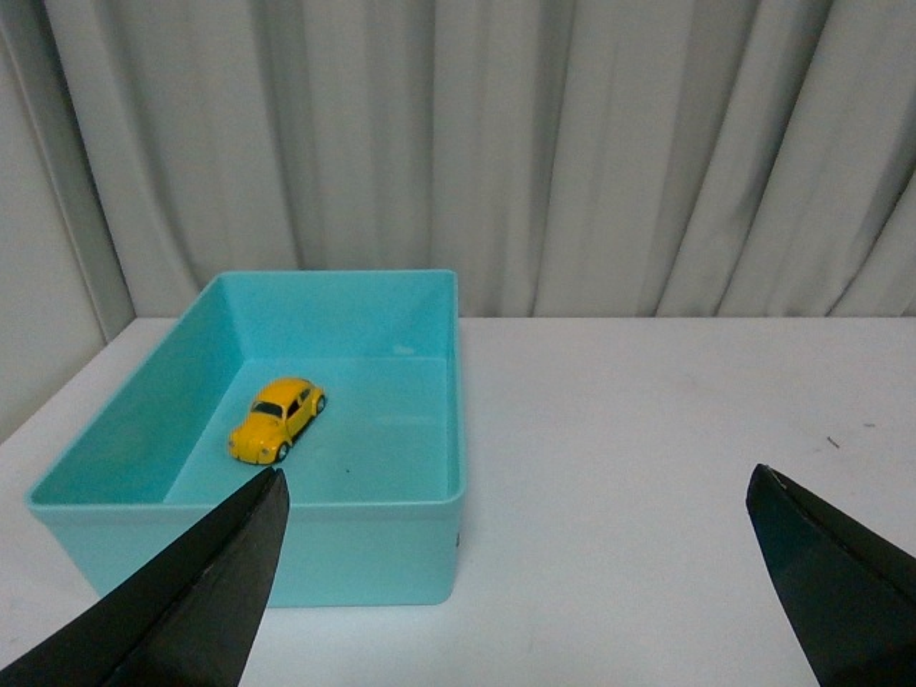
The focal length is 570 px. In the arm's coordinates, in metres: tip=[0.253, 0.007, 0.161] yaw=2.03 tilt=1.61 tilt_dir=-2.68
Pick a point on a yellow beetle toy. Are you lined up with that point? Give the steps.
Yellow beetle toy: at (279, 418)
Where the gripper would land if lowered straight down: below the picture
Error right in the picture ≈ -0.149 m
Error up in the picture ≈ 0.303 m
Picture right, in the arm's axes = (cos(yaw), sin(yaw)) = (cos(2.03), sin(2.03)) = (-0.443, 0.896)
Picture up, in the arm's axes = (-sin(yaw), cos(yaw)) = (-0.896, -0.443)
Move = error right · picture right + error up · picture up = -0.149 · (-0.443, 0.896) + 0.303 · (-0.896, -0.443) = (-0.205, -0.268) m
Goal = tip + move = (0.253, 0.007) + (-0.205, -0.268) = (0.048, -0.261) m
Length of the move = √((-0.205)² + (-0.268)²) = 0.337 m
Lined up (within 0.02 m)? 0.337 ≥ 0.02, so no
